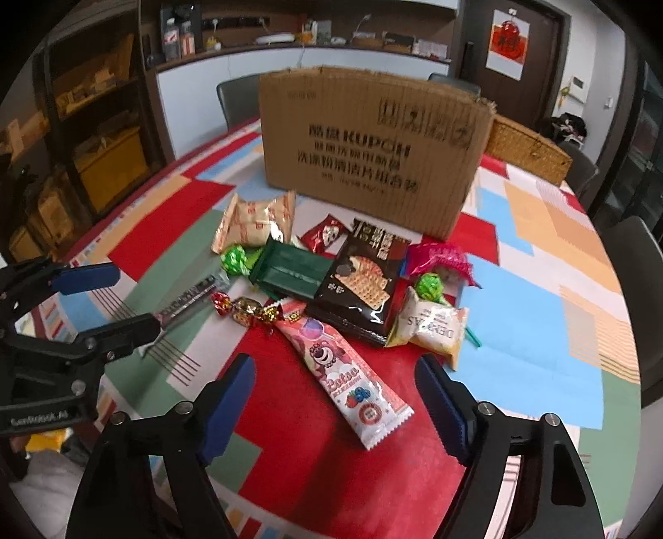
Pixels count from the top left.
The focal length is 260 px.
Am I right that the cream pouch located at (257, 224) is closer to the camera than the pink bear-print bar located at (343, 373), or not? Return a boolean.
false
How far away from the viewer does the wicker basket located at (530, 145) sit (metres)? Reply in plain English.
0.398 meters.
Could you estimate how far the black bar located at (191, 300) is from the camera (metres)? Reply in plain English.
Looks like 0.187 meters.
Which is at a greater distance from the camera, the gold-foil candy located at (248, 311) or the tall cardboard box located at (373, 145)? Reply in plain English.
The tall cardboard box is further.
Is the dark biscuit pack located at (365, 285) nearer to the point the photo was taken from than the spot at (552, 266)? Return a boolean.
true
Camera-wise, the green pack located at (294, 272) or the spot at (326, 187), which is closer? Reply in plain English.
the green pack located at (294, 272)
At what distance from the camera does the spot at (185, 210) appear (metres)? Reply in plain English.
Estimated at 0.286 meters.
